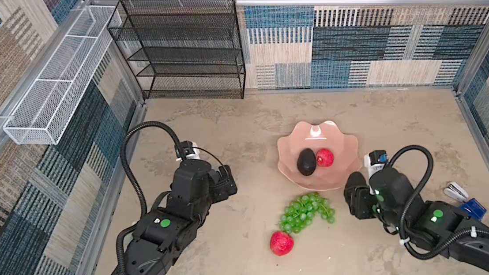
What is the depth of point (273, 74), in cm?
122.0
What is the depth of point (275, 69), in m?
1.203
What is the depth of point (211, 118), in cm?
116.0
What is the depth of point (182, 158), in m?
0.669
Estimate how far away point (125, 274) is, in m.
0.479
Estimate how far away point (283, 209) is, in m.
0.929
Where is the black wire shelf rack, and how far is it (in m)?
(173, 52), 1.141 m
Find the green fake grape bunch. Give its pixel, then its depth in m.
(300, 212), 0.888 m
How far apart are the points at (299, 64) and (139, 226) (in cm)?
80.3
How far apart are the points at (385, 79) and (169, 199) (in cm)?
92.4
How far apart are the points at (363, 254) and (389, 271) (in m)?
0.073
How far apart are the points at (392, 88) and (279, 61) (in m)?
0.447
